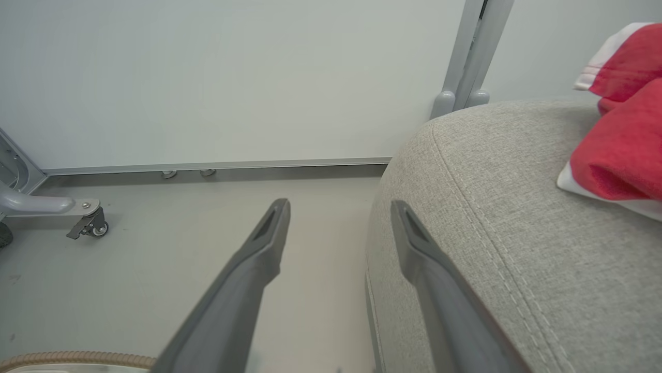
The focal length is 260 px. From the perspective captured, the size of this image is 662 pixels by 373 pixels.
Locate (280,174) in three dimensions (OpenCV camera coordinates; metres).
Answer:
(-0.132, -0.028, 0.669)

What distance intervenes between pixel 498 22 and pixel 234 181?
63.6cm

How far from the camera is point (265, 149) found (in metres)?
0.57

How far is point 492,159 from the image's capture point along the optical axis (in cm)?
17.9

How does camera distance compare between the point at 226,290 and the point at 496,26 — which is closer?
the point at 226,290

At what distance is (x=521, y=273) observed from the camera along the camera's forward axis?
0.419ft

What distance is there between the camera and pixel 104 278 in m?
0.47

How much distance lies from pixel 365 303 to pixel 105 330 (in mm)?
439

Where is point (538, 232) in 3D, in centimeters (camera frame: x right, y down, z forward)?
(11.2, 2.5, 13.4)

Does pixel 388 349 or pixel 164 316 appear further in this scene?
pixel 164 316

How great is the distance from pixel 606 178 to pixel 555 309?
2.82 inches

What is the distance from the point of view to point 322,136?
54.5cm

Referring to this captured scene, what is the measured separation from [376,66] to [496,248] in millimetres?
393

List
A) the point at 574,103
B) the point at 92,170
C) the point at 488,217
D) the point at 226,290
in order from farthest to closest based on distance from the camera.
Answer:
the point at 92,170 > the point at 574,103 > the point at 488,217 > the point at 226,290

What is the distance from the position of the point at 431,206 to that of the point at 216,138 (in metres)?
0.49

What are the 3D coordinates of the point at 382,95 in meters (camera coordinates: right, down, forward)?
(0.100, -0.173, 0.485)

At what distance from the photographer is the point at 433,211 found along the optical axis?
7.29 inches

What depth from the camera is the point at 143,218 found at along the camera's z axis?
0.57 m

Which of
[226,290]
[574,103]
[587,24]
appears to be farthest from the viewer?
[587,24]

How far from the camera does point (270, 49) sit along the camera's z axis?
42.2cm

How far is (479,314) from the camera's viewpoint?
6.0cm

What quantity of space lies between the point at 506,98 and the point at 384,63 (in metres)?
0.26

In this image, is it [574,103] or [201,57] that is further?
[201,57]
